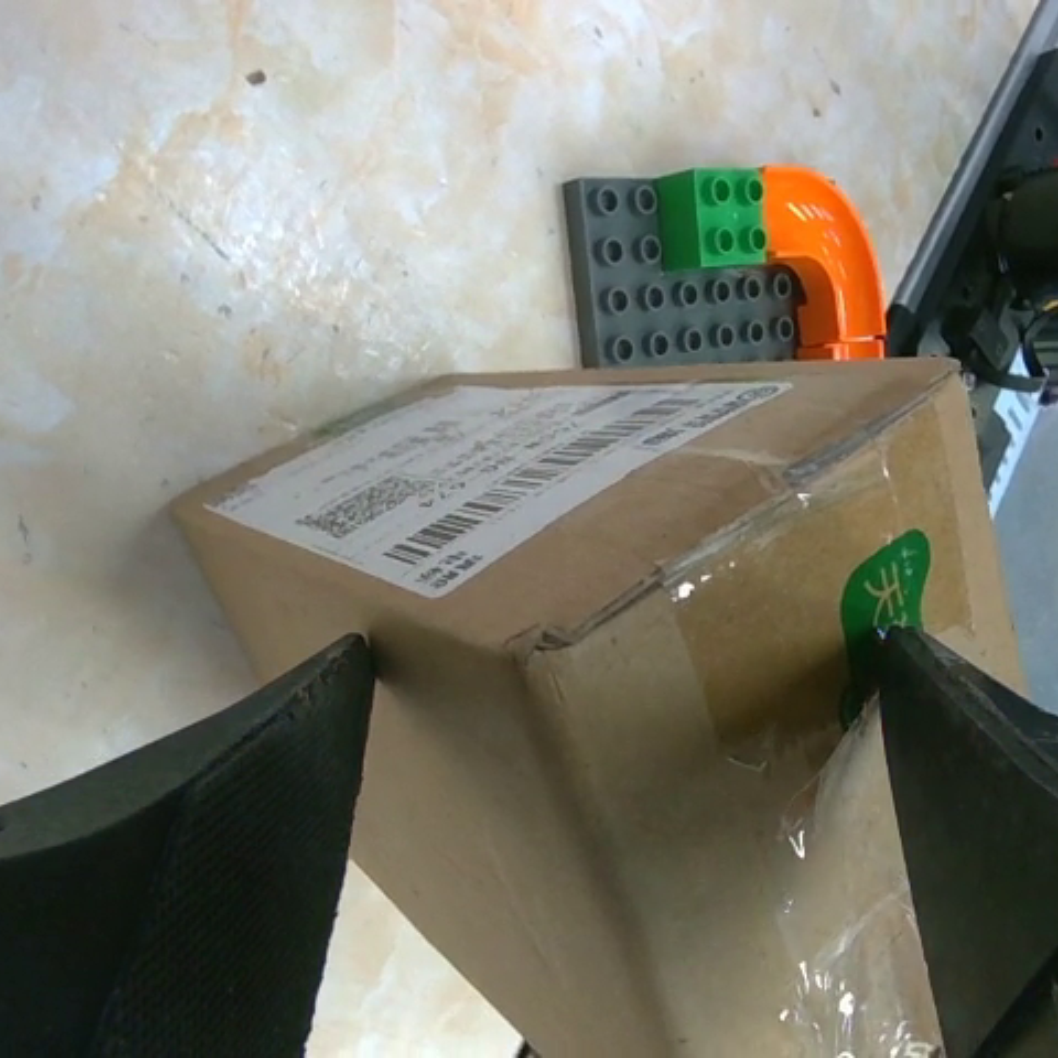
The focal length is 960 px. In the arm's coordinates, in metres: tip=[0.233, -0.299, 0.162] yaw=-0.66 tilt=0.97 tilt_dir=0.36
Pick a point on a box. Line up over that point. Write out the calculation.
Box: at (609, 549)
Spot straight below the gripper: (628, 652)
Error right in the picture ≈ -0.014 m
Error up in the picture ≈ 0.018 m
Picture right, in the arm's axes = (cos(yaw), sin(yaw)) = (cos(-0.66), sin(-0.66)) = (0.790, -0.613)
Picture up, in the arm's axes = (-sin(yaw), cos(yaw)) = (0.613, 0.790)
Move = error right × picture right + error up × picture up = -0.014 × (0.790, -0.613) + 0.018 × (0.613, 0.790) = (0.000, 0.023) m
New position = tip + move = (0.233, -0.299) + (0.000, 0.023) = (0.233, -0.276) m
Length of the move = √(0.000² + 0.023²) = 0.023 m
Already lined up (within 0.02 m)? 0.023 ≥ 0.02, so no
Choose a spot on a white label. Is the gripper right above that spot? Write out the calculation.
White label: at (415, 497)
Spot straight below the gripper: (628, 652)
Error right in the picture ≈ -0.014 m
Error up in the picture ≈ 0.022 m
Picture right, in the arm's axes = (cos(yaw), sin(yaw)) = (cos(-0.66), sin(-0.66)) = (0.790, -0.613)
Picture up, in the arm's axes = (-sin(yaw), cos(yaw)) = (0.613, 0.790)
Move = error right × picture right + error up × picture up = -0.014 × (0.790, -0.613) + 0.022 × (0.613, 0.790) = (0.002, 0.026) m
New position = tip + move = (0.233, -0.299) + (0.002, 0.026) = (0.235, -0.273) m
Length of the move = √(0.002² + 0.026²) = 0.026 m
Lined up (within 0.02 m)? 0.026 ≥ 0.02, so no
